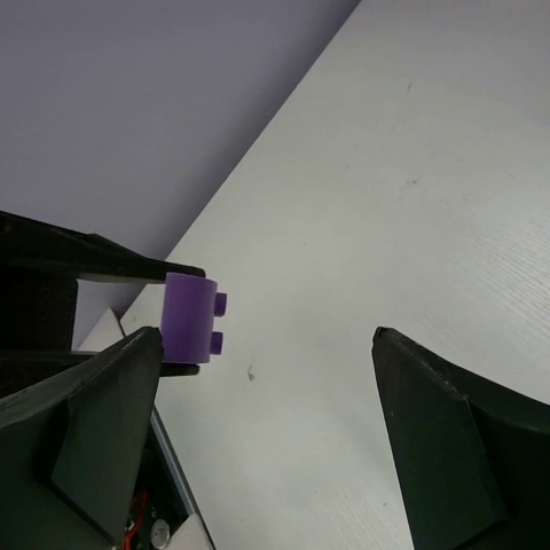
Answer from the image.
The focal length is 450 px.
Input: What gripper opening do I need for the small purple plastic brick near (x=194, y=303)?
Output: 1.9 cm
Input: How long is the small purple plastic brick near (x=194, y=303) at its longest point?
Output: 3.1 cm
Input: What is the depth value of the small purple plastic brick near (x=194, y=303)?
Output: 16.3 cm
